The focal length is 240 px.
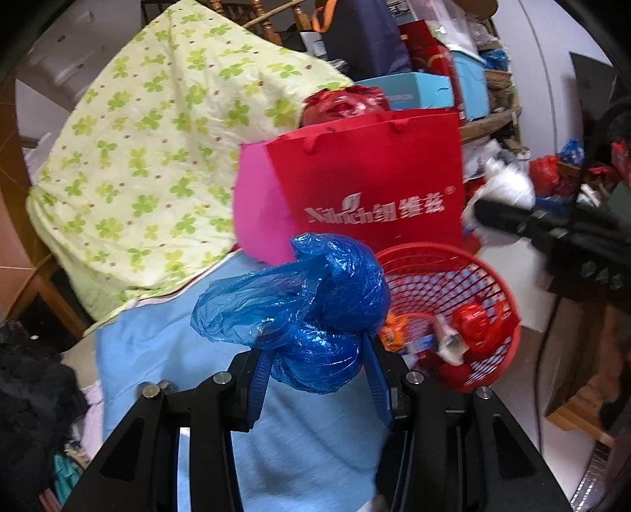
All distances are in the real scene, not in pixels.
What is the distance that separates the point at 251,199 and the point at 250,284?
576 mm

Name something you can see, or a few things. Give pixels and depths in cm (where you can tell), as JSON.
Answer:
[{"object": "light blue cloth", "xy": [166, 355], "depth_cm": 52.9}, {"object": "green clover-print sheet", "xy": [158, 150], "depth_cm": 79.7}, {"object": "red paper bag", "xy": [375, 189], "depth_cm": 36.7}, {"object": "crumpled blue plastic bag", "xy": [308, 299], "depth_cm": 9.6}, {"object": "pink bag", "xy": [256, 221], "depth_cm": 60.9}, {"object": "red mesh basket", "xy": [497, 288]}]

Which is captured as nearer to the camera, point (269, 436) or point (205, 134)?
point (269, 436)

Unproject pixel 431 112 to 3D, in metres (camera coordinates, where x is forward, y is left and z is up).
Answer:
(0.339, -0.215, 0.292)

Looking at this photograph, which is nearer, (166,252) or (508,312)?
(508,312)

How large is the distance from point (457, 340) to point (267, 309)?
0.964 feet

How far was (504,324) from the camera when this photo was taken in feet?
0.746

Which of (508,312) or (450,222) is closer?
(508,312)

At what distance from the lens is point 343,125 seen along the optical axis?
0.424 m

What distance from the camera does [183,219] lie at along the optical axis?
91.4 centimetres

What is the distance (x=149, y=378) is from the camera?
18.64 inches

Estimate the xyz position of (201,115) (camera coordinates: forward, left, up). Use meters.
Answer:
(0.671, 0.408, 0.559)

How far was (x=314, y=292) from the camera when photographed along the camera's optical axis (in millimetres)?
96

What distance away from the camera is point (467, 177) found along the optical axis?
0.973m

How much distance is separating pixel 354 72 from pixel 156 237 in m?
0.989

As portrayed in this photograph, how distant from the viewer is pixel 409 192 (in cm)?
36.1

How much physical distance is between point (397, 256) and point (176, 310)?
0.680 meters

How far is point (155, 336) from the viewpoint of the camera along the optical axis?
0.605 metres
